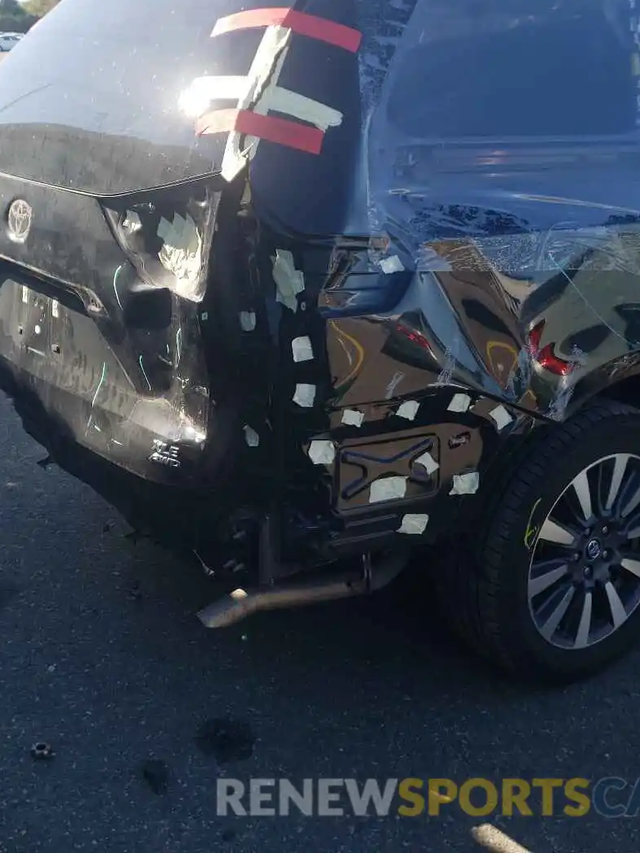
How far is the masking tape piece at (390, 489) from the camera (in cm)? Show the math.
Endpoints: (369, 492), (406, 486)
Actual size ≈ 9.4 cm
Size in the image = √((406 - 369)² + (492 - 486)²) = 37 px
Focal length ≈ 1010 px
Distance = focal length · actual size / size in the image = 1010 · 9.4 / 37 = 256.6 cm
